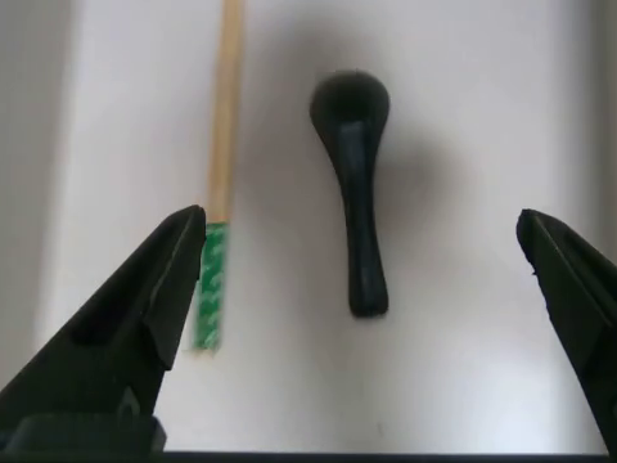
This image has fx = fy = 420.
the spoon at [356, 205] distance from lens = 24.0 cm
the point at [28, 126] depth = 24.7 cm
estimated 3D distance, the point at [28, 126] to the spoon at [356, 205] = 19.1 cm
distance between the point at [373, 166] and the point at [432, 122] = 5.1 cm
